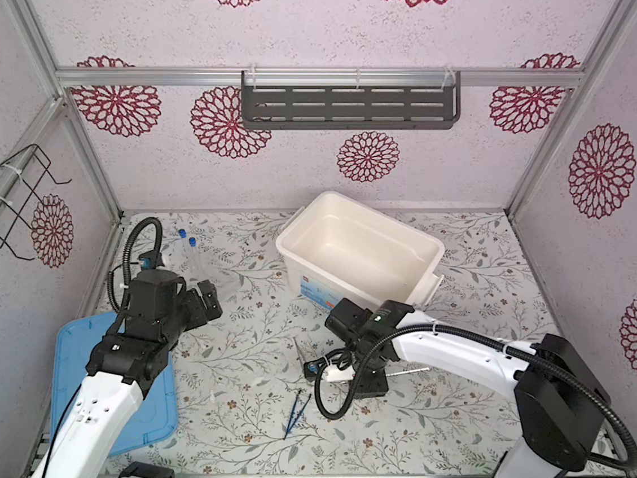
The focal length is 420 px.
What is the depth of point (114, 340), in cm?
54.9
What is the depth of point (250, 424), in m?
0.86
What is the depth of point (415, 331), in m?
0.58
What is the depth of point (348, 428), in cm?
84.9
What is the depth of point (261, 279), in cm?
108.9
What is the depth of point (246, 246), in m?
1.16
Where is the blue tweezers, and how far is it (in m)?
(292, 420), 0.858 m
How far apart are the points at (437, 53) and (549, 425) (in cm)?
78.9
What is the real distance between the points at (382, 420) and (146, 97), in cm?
90.3
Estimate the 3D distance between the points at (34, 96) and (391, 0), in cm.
77.8
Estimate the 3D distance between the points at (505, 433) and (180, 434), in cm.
65.5
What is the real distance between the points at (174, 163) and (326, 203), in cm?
44.0
